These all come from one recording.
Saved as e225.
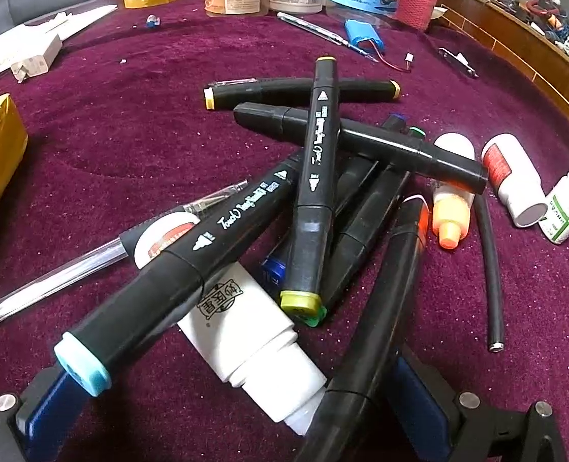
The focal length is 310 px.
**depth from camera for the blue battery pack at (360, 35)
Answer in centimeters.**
27.5cm.

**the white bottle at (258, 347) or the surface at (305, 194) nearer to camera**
The white bottle at (258, 347).

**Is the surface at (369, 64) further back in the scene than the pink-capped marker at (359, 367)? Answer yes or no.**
Yes.

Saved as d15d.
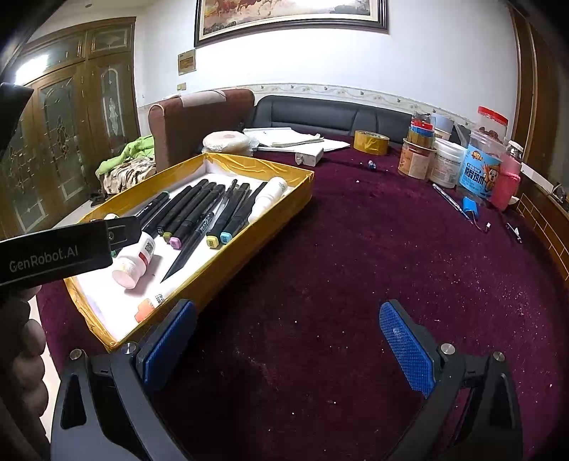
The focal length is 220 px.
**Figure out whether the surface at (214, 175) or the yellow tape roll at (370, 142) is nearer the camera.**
The surface at (214, 175).

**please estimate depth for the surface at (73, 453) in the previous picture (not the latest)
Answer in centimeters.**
7.3cm.

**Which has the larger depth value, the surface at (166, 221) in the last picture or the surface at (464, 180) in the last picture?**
The surface at (464, 180) in the last picture.

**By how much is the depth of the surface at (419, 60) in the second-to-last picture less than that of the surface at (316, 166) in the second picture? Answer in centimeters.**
14.4cm.

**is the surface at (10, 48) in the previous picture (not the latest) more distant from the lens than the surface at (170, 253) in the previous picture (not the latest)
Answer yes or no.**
Yes.

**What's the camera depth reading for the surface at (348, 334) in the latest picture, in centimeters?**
15.8cm.

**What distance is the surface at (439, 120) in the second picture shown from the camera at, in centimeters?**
42.2cm.

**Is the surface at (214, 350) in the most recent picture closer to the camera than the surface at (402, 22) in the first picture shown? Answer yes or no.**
Yes.

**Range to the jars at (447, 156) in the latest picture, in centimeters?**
37.0cm.

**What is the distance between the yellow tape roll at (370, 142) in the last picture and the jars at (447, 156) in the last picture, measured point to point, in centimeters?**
23.0cm.

